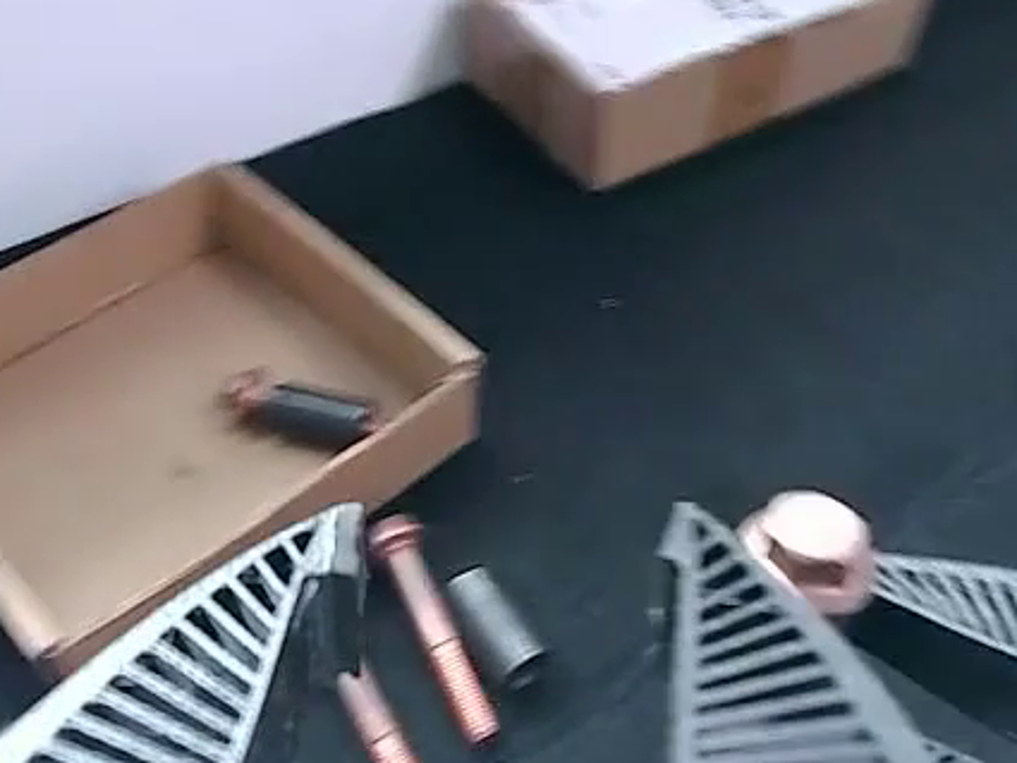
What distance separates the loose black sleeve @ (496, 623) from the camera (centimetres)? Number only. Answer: 32
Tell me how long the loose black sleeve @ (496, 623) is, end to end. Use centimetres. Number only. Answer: 4
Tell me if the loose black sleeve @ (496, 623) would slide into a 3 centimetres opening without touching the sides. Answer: yes
